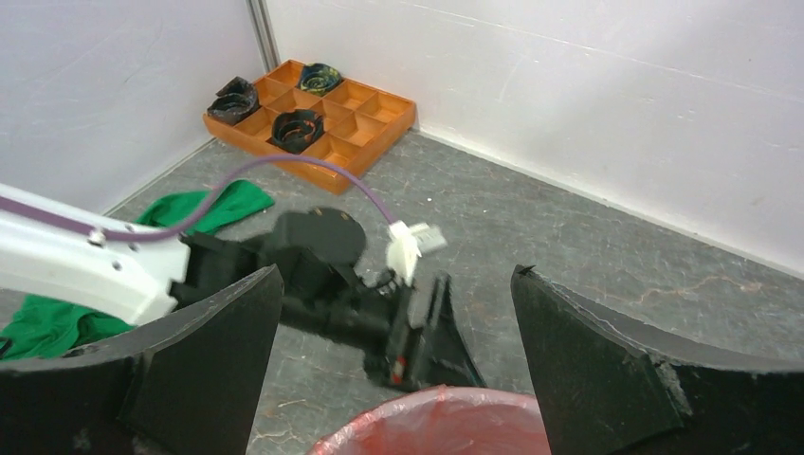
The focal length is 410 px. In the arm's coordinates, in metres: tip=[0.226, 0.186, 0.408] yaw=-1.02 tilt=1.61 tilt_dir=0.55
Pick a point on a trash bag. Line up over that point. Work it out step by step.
Trash bag: pixel (437, 417)
Spot straight below the gripper: below the image
Gap right in the image ≈ 0.020 m
Gap up in the image ≈ -0.008 m (measured in the arm's xy plane; from this camera angle, the point appears above the landing spot)
Image right, in the arm's axes = (cos(yaw), sin(yaw)) = (cos(-1.02), sin(-1.02)) = (0.523, -0.852)
Image up, in the arm's axes = (-sin(yaw), cos(yaw)) = (0.852, 0.523)
Move = gap right × image right + gap up × image up = 0.020 × (0.523, -0.852) + (-0.008) × (0.852, 0.523) = (0.004, -0.021) m
Target = tip + move = (0.226, 0.186) + (0.004, -0.021) = (0.230, 0.165) m
Length of the move = √(0.004² + (-0.021)²) = 0.021 m
Lined up before the move (within 0.02 m)? 0.021 ≥ 0.02, so no
